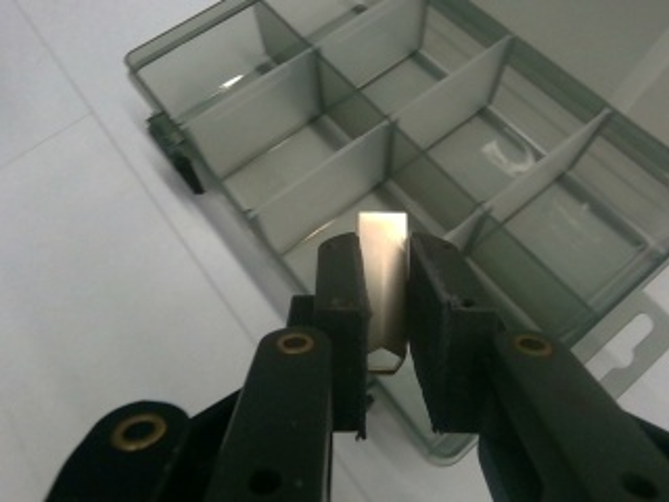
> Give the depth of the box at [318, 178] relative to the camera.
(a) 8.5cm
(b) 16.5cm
(b) 16.5cm
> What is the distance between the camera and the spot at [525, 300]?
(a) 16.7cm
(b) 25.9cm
(a) 16.7cm
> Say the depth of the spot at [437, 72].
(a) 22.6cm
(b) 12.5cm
(a) 22.6cm
